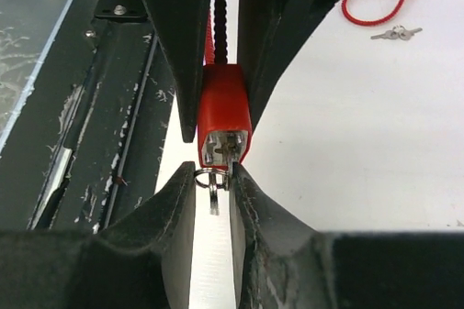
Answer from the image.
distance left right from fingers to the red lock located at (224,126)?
4 mm right
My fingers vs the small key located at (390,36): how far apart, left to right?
208 mm right
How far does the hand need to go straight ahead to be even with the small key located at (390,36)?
275 mm
